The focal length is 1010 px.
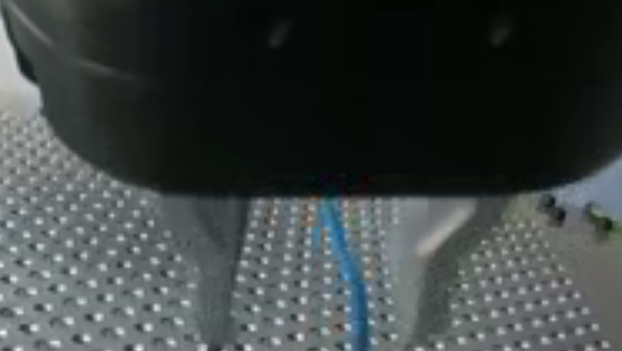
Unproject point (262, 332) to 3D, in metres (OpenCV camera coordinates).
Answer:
(-0.019, 0.063, 0.407)

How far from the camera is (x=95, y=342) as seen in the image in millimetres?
367

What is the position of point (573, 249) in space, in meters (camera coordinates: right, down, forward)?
(0.154, 0.044, 0.611)

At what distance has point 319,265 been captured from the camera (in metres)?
0.496

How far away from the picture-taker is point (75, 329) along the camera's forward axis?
0.374 meters

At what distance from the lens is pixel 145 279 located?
1.441 feet

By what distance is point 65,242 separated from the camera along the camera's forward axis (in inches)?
18.07

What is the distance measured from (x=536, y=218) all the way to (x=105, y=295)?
0.339 metres

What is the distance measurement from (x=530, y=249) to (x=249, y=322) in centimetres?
23.6

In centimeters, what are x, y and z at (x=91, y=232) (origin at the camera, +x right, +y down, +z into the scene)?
(-10.4, 2.7, 47.5)

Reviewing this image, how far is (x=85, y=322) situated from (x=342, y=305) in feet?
0.406

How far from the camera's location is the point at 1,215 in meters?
0.474

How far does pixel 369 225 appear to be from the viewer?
22.60 inches

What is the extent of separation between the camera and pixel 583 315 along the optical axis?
0.505m

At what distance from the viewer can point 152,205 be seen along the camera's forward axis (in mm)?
532
